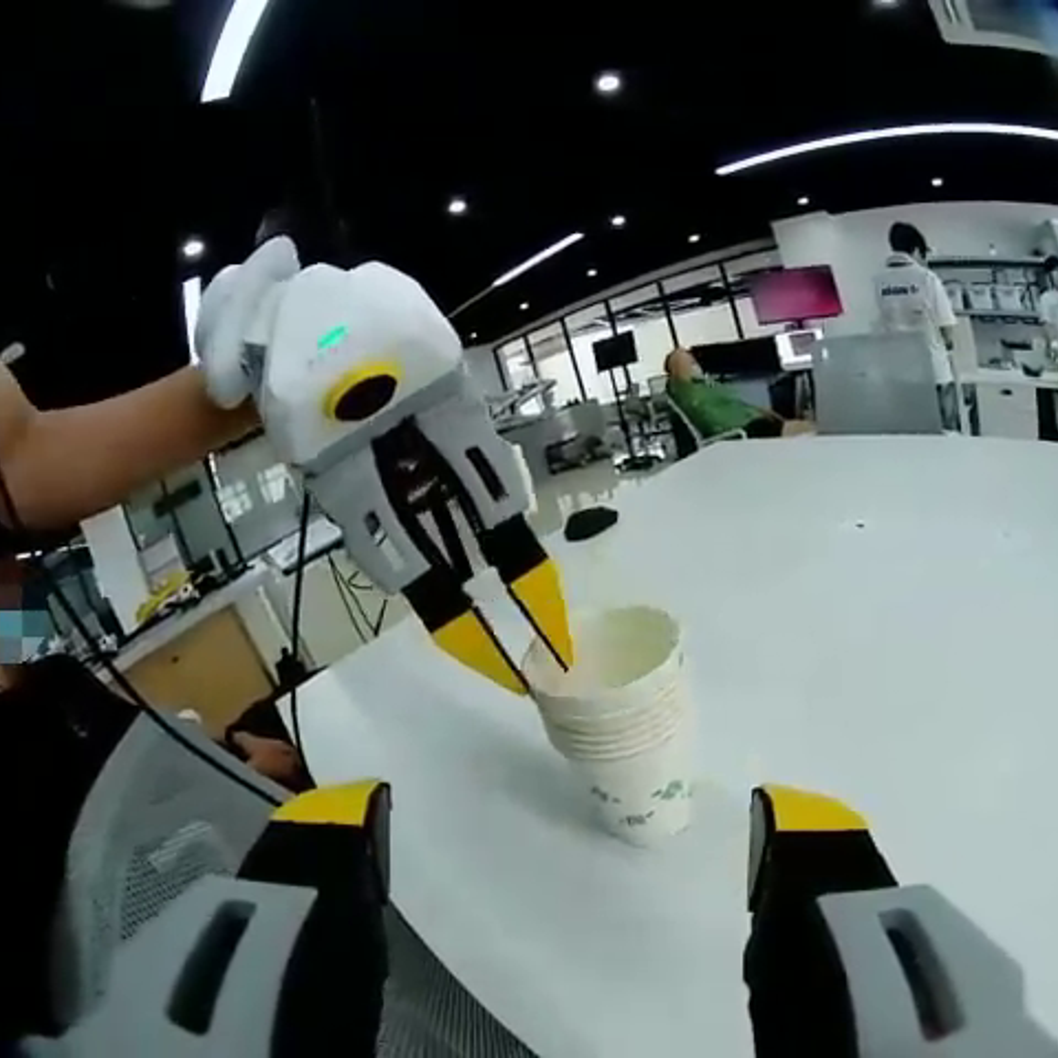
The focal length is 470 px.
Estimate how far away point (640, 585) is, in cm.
54.0
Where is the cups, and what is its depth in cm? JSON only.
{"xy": [620, 721], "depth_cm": 18.0}
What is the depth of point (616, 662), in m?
0.218
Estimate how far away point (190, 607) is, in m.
1.377
